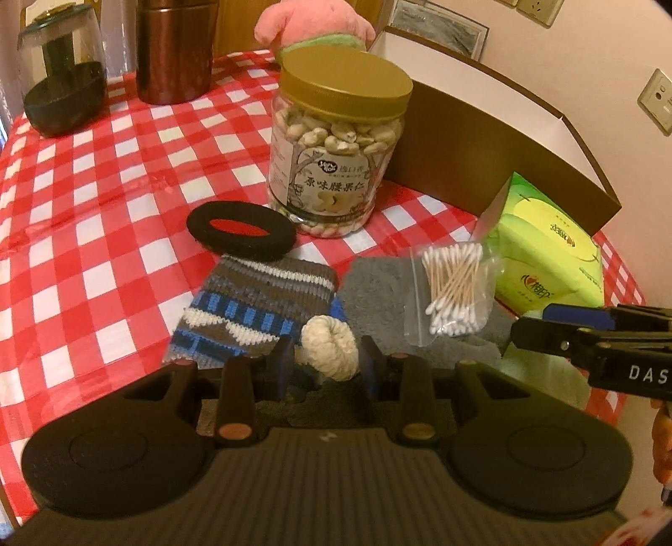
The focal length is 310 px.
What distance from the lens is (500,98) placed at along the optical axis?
0.401 meters

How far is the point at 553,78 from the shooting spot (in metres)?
0.392

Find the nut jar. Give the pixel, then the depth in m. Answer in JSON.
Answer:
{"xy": [336, 147], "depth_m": 0.192}

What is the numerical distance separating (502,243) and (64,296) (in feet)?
1.153

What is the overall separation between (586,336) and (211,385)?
17.2 centimetres

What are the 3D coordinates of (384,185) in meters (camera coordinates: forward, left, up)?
(0.324, -0.062, 0.086)

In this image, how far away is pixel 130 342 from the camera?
0.181 metres

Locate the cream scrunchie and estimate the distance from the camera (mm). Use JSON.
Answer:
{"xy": [328, 353], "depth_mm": 163}

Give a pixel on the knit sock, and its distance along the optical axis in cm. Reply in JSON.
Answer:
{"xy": [256, 311], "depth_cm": 19.4}

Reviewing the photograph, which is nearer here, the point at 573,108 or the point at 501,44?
the point at 573,108

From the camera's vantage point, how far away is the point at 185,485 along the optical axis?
1.62 inches

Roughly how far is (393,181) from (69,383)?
35.4 cm

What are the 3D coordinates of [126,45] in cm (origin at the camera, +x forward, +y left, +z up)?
(81.0, 79.5, 87.0)

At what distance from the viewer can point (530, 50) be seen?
1.315 feet

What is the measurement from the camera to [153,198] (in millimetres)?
250

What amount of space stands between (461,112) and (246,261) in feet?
0.737

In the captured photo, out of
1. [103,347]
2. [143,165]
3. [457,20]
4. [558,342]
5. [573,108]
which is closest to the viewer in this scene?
[558,342]

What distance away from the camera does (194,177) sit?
273 mm

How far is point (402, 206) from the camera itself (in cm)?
31.1

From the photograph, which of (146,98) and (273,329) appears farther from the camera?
(146,98)
